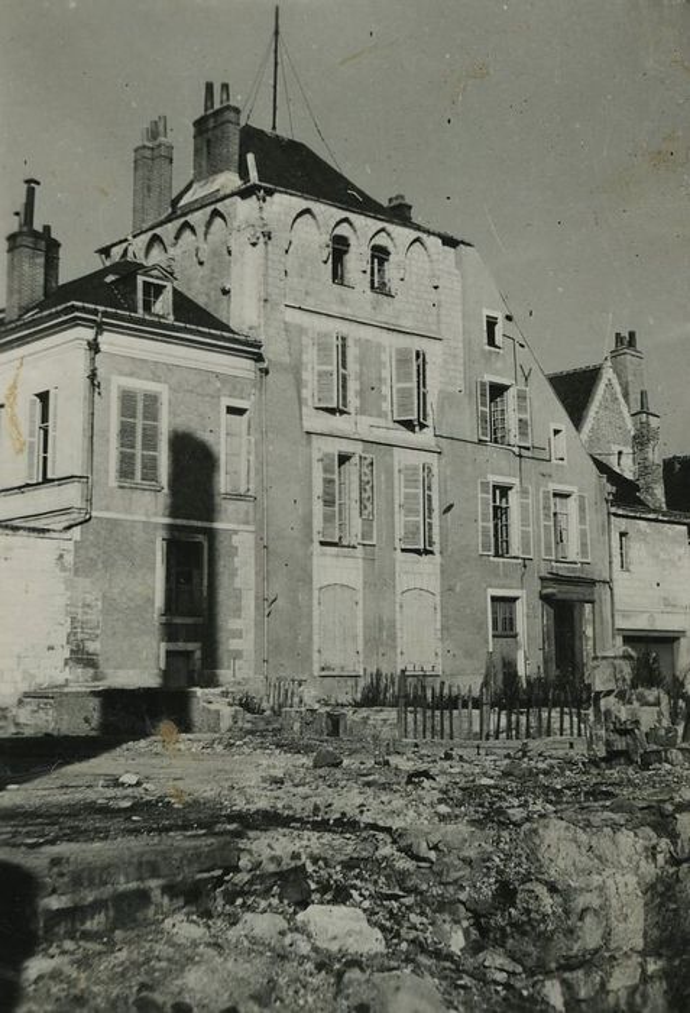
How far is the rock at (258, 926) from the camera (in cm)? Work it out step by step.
Edges: (234, 927), (288, 927)
Actual size ≈ 32.5 cm
Apparent size = 288 - 234 = 54 px
Focal length ≈ 1100 px
Distance = focal length * actual size / apparent size = 1100 * 32.5 / 54 = 662.0 cm
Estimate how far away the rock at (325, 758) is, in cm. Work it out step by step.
Edges: (311, 761), (342, 761)
Actual size ≈ 36.6 cm
Apparent size = 342 - 311 = 31 px
Distance = focal length * actual size / apparent size = 1100 * 36.6 / 31 = 1298.7 cm
